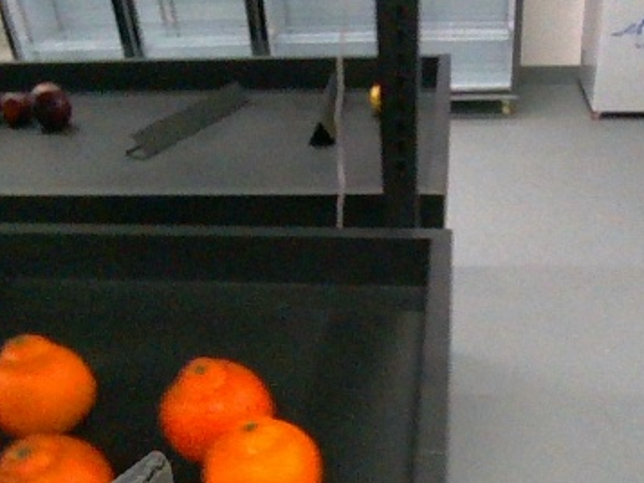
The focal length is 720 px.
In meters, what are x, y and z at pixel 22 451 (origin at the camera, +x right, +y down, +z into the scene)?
(-0.237, 0.167, 0.583)

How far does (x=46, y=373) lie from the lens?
2.244 ft

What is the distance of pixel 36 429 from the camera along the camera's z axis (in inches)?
26.37

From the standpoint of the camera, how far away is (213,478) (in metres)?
0.546

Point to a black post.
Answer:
[399, 45]

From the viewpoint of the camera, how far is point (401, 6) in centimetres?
78.5

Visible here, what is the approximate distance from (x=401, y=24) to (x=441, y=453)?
0.471 meters

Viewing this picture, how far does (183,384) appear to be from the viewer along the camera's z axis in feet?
2.127

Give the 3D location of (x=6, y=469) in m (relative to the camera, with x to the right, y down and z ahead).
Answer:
(-0.243, 0.177, 0.568)

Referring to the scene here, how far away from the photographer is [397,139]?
2.817 feet

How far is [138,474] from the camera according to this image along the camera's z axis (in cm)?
9.2

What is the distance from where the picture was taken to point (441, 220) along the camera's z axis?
90.5 cm
